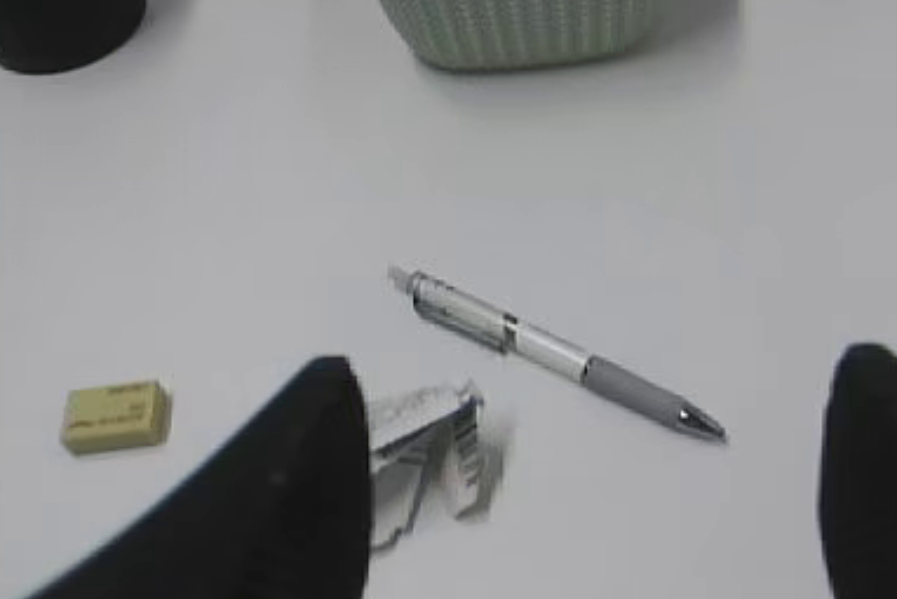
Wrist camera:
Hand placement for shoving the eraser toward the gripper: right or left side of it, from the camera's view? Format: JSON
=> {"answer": "left"}
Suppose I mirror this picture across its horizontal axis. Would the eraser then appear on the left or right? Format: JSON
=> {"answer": "left"}
